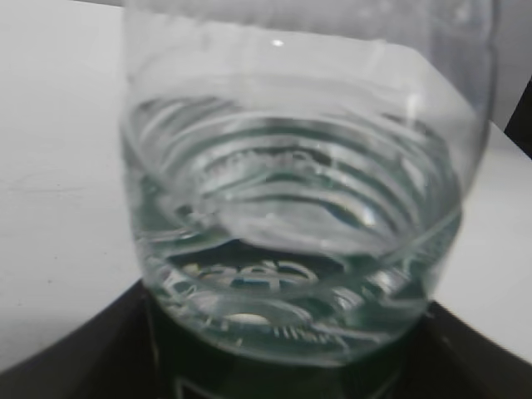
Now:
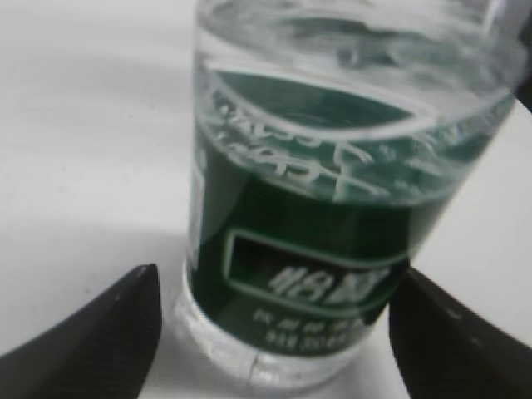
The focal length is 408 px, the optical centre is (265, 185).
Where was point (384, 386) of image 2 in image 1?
out of view
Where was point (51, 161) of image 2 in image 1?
[41, 250]
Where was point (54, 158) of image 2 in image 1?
[44, 246]
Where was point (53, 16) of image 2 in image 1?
[58, 90]
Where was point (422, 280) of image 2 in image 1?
on the gripper
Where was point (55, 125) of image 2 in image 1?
[48, 209]
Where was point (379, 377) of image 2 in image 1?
out of view
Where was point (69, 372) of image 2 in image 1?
on the gripper
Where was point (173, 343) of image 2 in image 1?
out of view
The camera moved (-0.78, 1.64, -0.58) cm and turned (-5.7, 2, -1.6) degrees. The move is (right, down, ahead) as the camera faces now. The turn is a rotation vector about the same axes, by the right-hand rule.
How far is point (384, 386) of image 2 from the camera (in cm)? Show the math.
Same point in image 1: out of view, so can't triangulate
Depth ≈ 11.6 cm
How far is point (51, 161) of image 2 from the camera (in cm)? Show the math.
Same point in image 1: (41, 250)
Lens distortion: small
Corrected for the turn = (41, 250) rotated by (5.7, -2, 1.6) degrees = (23, 203)
Shift in y = 203 − 161 = 42 px
Pixels from centre = 203 − 185 = 18 px
Depth = (focal length × move down − pixels from centre × move ahead) / shift = (408 × 1.64 − 18 × (-0.58)) / 42 = (669.12 − (-10.44)) / 42 = 679.56 / 42 = 16.2 cm
